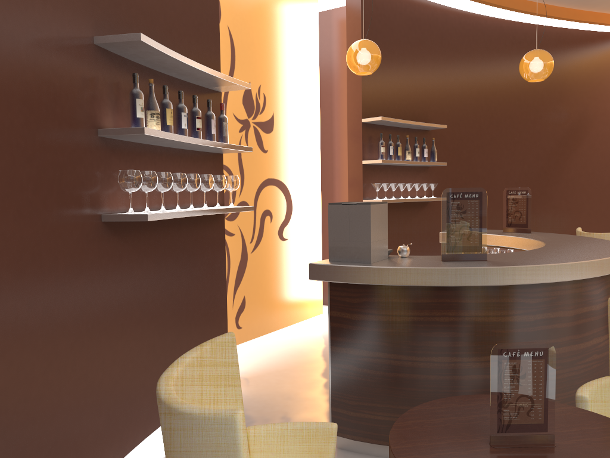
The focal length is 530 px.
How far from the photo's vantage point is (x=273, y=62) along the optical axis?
5611mm

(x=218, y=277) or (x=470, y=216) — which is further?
(x=218, y=277)

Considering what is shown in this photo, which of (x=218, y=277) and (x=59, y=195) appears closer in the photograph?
(x=59, y=195)

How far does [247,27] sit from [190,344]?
129 inches

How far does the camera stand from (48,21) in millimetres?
2229

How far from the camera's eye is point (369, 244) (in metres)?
2.95

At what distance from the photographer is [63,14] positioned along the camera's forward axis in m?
2.33

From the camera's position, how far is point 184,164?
3459 millimetres

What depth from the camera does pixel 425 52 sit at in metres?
6.42

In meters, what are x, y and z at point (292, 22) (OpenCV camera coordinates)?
(-0.14, -2.29, 5.87)

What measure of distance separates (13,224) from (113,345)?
3.20ft

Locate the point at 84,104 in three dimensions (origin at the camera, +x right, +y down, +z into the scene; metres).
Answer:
(-1.04, -0.59, 2.49)

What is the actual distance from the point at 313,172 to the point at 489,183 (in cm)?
259

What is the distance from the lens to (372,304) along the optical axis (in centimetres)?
291

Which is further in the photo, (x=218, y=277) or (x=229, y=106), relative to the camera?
(x=229, y=106)

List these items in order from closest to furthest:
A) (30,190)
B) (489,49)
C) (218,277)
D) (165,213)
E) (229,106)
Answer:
(30,190), (165,213), (218,277), (229,106), (489,49)

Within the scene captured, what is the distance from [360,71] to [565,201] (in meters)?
4.86

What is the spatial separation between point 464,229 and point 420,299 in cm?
50

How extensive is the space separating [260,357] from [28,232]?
10.1 feet

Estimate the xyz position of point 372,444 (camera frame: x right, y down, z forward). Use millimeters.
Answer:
(382, 1226, 3007)

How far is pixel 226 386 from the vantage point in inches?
71.0

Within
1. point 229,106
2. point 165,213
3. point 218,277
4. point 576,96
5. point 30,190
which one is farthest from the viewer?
point 576,96

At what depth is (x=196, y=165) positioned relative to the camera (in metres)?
3.59
